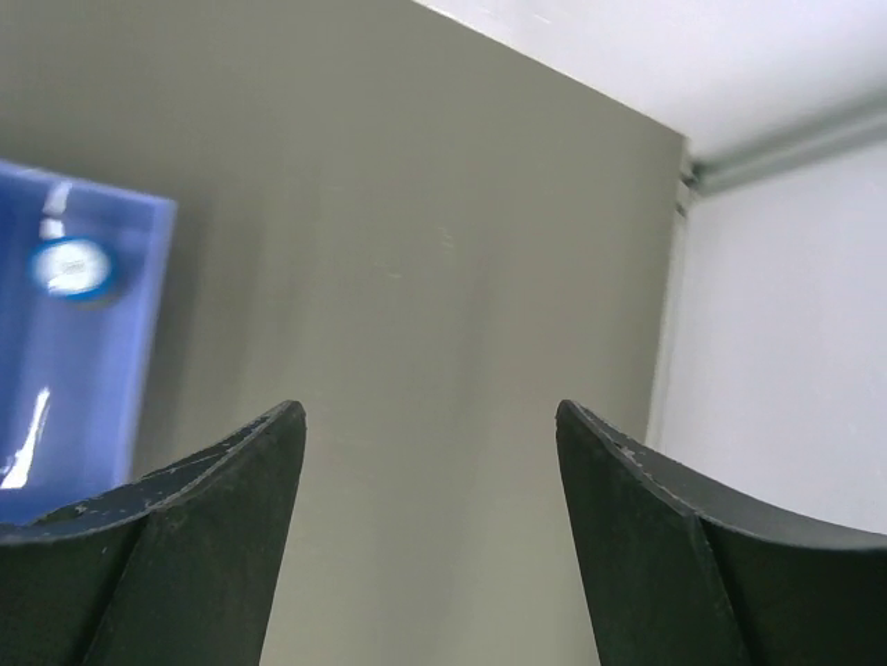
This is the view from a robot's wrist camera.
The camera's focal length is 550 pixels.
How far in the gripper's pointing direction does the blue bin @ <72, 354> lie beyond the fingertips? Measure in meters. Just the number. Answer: 0.097
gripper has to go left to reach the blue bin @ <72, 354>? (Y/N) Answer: Y
